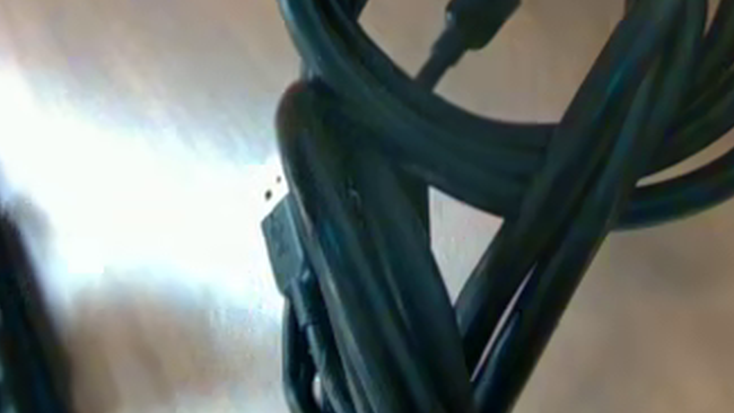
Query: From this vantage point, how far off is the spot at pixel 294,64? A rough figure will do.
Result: 15 in.
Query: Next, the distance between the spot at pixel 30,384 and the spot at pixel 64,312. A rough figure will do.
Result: 2 in.
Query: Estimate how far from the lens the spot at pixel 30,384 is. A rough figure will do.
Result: 17 in.
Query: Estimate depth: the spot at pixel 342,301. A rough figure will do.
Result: 4 in.
